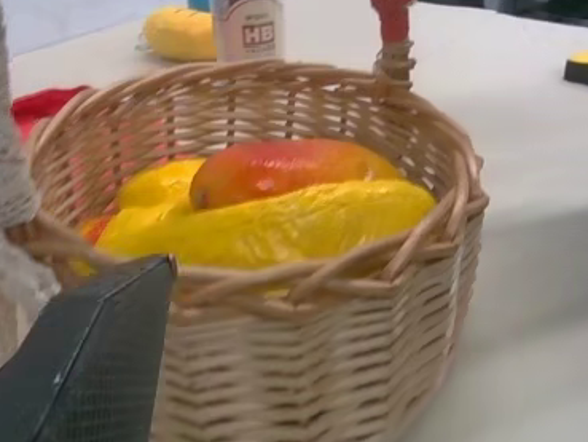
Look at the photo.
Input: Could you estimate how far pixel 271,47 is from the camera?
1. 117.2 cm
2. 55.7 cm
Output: 2
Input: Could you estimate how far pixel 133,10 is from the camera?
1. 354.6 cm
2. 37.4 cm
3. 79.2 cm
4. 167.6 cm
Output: 3
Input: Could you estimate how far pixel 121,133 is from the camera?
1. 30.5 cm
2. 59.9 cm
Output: 1
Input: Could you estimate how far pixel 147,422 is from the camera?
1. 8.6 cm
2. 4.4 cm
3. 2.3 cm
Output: 1
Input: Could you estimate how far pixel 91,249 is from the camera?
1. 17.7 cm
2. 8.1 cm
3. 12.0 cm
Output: 1
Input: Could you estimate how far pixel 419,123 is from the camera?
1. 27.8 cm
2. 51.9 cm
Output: 1
